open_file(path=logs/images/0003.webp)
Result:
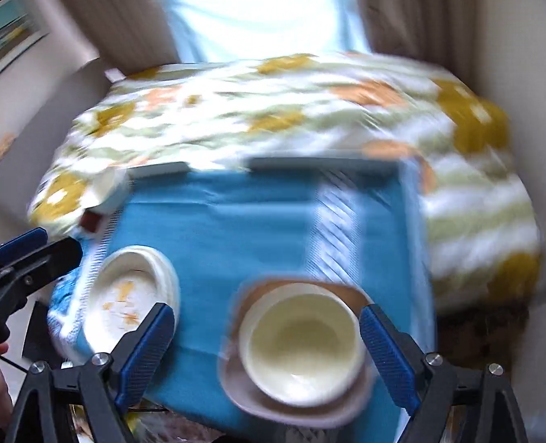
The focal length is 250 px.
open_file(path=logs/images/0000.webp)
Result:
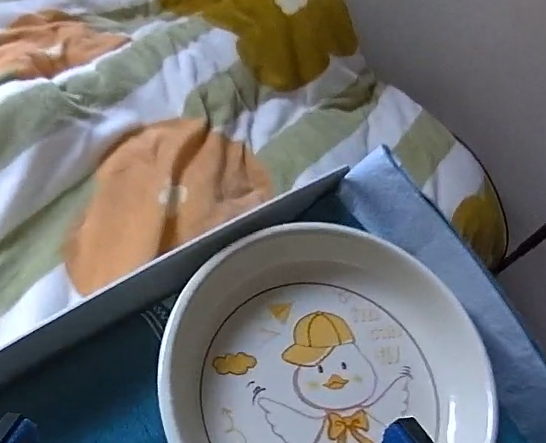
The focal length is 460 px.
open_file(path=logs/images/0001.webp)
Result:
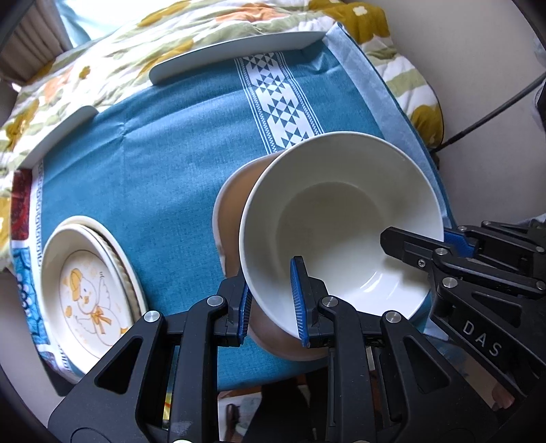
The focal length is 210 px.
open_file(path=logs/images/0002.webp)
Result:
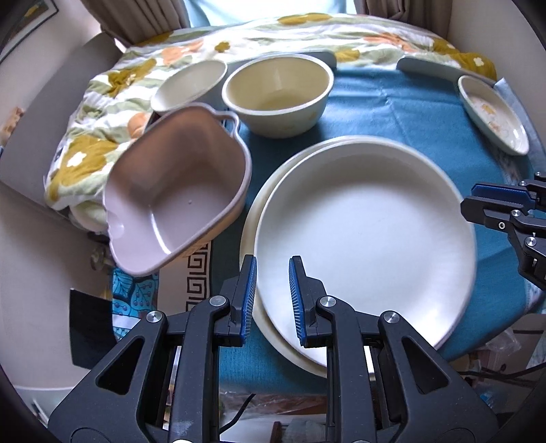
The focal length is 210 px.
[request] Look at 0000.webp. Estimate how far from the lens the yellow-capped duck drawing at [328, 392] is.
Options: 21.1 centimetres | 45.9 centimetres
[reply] 21.1 centimetres
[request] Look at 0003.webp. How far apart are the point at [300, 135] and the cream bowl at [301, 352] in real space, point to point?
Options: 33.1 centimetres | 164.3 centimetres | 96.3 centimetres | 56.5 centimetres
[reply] 56.5 centimetres
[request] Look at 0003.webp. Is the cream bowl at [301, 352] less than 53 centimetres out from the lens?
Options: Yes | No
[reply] Yes
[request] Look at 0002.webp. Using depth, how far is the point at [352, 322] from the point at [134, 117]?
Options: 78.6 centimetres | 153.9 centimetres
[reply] 78.6 centimetres
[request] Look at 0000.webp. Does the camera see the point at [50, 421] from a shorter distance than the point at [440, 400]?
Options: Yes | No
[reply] Yes
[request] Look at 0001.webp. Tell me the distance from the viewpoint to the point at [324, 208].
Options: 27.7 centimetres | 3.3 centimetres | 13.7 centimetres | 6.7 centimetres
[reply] 13.7 centimetres
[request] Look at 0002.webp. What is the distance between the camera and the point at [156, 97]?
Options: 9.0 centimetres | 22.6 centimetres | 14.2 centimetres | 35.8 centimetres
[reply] 22.6 centimetres
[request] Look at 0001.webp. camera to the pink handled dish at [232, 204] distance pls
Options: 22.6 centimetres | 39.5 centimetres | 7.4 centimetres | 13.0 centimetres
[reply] 13.0 centimetres
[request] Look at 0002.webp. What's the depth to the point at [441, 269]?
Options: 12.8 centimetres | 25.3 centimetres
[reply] 12.8 centimetres
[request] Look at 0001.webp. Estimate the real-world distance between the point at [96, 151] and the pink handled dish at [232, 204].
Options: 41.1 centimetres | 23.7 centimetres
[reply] 23.7 centimetres
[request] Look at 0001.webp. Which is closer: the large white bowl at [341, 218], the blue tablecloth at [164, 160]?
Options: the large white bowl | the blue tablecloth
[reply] the large white bowl
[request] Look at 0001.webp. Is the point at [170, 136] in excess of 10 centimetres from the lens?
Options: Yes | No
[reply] Yes
